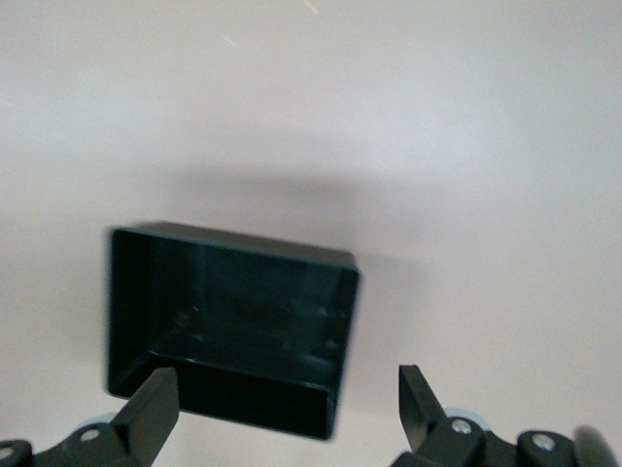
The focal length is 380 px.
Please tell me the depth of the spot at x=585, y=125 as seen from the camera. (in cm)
about 46.1 cm
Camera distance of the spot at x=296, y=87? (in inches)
about 19.6 in
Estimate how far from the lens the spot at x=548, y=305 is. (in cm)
about 51.1 cm
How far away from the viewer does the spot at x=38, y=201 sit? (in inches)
about 23.0 in
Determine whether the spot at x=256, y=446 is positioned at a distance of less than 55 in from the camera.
yep
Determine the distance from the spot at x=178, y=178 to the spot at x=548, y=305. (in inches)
about 21.6 in
